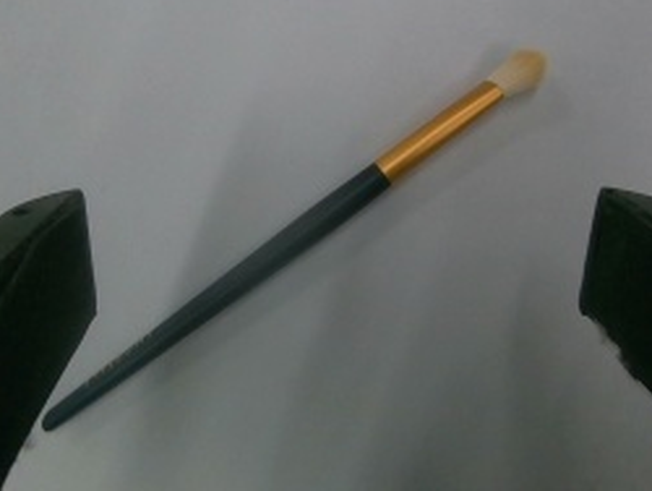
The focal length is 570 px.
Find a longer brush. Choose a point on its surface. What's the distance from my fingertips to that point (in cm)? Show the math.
Where the fingertips would meet: at (328, 216), depth ≈ 11.4 cm
Longer brush: at (301, 220), depth ≈ 14.7 cm
Ahead = object depth - fingertip depth = 14.7 - 11.4 = 3.3 cm
Right of the fingertips ≈ -0.4 cm
Down from the fingertips ≈ 0.3 cm
Total distance = sqrt(ahead^2 + right^2 + down^2) = sqrt(3.3^2 + (-0.4)^2 + 0.3^2) = 3.3 cm
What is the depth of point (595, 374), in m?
0.140
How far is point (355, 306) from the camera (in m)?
0.146
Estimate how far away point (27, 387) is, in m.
0.073
